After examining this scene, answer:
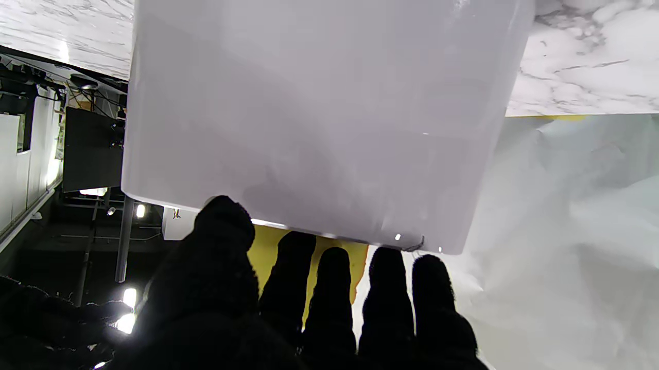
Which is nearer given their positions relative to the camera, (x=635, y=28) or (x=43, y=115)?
(x=635, y=28)

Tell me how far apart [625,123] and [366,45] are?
2.372 ft

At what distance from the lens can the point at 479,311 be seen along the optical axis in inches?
26.97

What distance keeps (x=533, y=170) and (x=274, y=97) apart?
71.1 cm

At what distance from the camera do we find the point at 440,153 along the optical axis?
138mm

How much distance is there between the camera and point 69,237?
15.540 feet

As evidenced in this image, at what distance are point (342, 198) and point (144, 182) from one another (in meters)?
0.097

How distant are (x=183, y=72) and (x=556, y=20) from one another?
238 millimetres

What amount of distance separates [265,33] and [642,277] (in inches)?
28.65

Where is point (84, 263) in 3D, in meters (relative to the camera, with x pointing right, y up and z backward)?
(-3.699, -1.035, -4.311)

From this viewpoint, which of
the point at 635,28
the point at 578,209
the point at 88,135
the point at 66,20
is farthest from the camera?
the point at 88,135

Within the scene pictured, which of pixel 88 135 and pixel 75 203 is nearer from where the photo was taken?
pixel 88 135

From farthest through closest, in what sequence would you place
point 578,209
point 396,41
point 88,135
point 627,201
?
point 88,135 → point 578,209 → point 627,201 → point 396,41

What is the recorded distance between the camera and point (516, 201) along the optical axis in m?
0.655

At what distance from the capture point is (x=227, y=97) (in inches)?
5.05

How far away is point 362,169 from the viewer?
0.136m

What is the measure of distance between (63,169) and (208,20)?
1126 mm

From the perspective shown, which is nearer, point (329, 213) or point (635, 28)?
point (329, 213)

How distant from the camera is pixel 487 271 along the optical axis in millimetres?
689

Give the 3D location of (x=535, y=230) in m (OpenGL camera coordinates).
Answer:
(0.481, -0.077, -0.634)

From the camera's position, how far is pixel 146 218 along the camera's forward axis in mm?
5517

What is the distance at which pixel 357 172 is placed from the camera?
0.136 m

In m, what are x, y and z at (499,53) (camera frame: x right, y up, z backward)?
(0.084, 0.068, -0.133)
